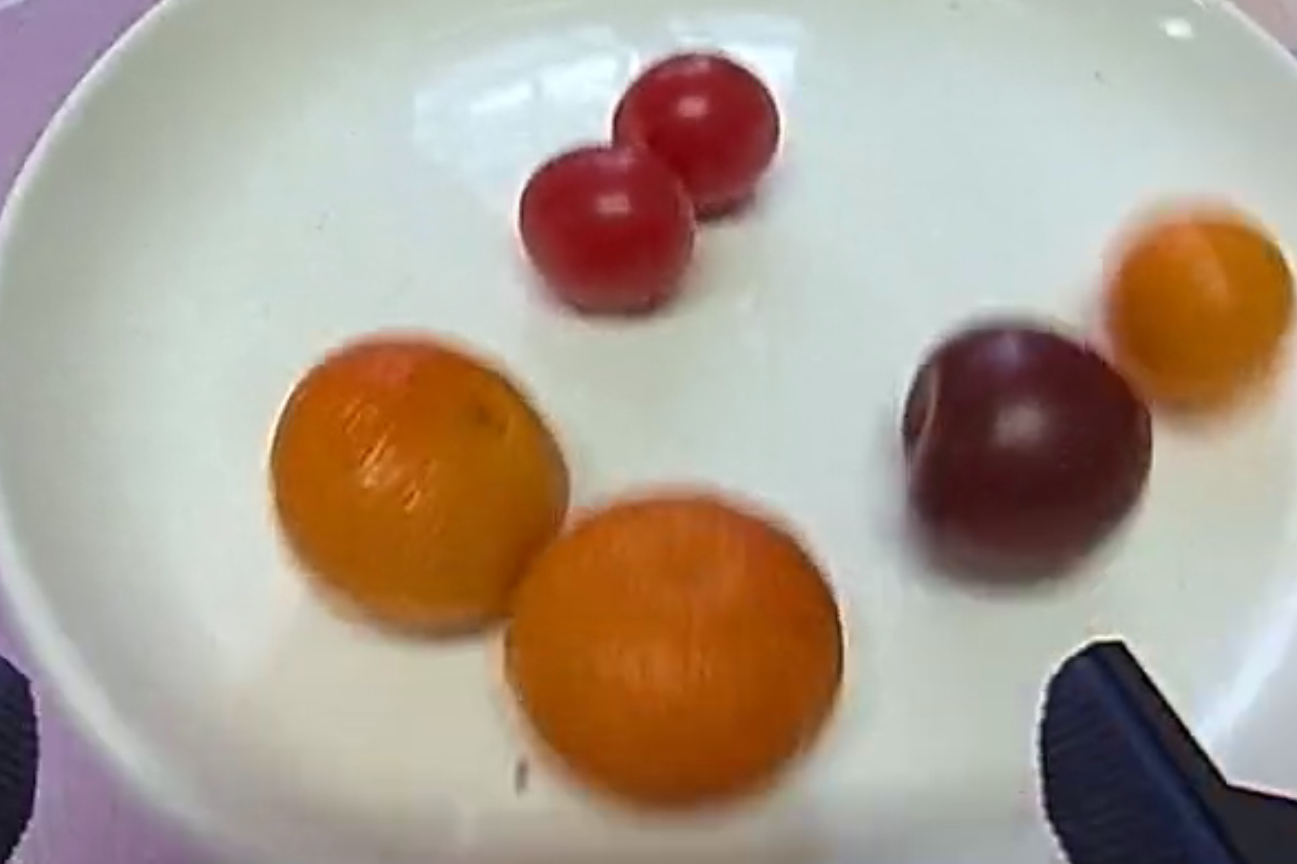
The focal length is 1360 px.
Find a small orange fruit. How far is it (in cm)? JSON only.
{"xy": [414, 465], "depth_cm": 18.2}
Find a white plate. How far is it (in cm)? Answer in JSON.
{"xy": [290, 166], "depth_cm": 26.4}
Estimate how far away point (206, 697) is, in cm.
18.3
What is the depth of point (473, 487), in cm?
18.2
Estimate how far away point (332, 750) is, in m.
0.18
